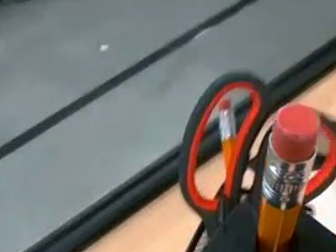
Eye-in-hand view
Query: Depth reading at the spot at pixel (327,36)?
Result: The spot at pixel (327,36) lies at roughly 6 ft from the camera.
Query: When you look at this picture and think about how far things are from the camera, which would you say is nearer, the spot at pixel (37,74) or the orange pencil at pixel (278,203)?
Result: Between the spot at pixel (37,74) and the orange pencil at pixel (278,203), the one more in the foreground is the orange pencil at pixel (278,203).
Query: Estimate, in the real 3D scene, the distance from the orange pencil at pixel (278,203) to the spot at pixel (295,75).
Result: The real-world distance between the orange pencil at pixel (278,203) and the spot at pixel (295,75) is approximately 1 ft.
Query: Which one is more in the foreground, the spot at pixel (223,10) or the spot at pixel (295,108)?
Result: Looking at the spot at pixel (223,10) and the spot at pixel (295,108), what sits nearer the lens is the spot at pixel (295,108).
Query: Any idea how far the spot at pixel (106,87) is from the spot at pixel (295,108)?
Result: The segment joining the spot at pixel (106,87) and the spot at pixel (295,108) has a length of 6 ft.
Query: Looking at this photo, is the spot at pixel (219,62) farther from the camera than the spot at pixel (295,75)?
Result: yes
Query: What distance separates the spot at pixel (223,10) from the spot at pixel (327,36)?
Result: A straight line from the spot at pixel (223,10) to the spot at pixel (327,36) would be 2 ft long.
Query: If I'm looking through this camera, how far away is the spot at pixel (106,87)?
Result: The spot at pixel (106,87) is at a depth of 6 ft.
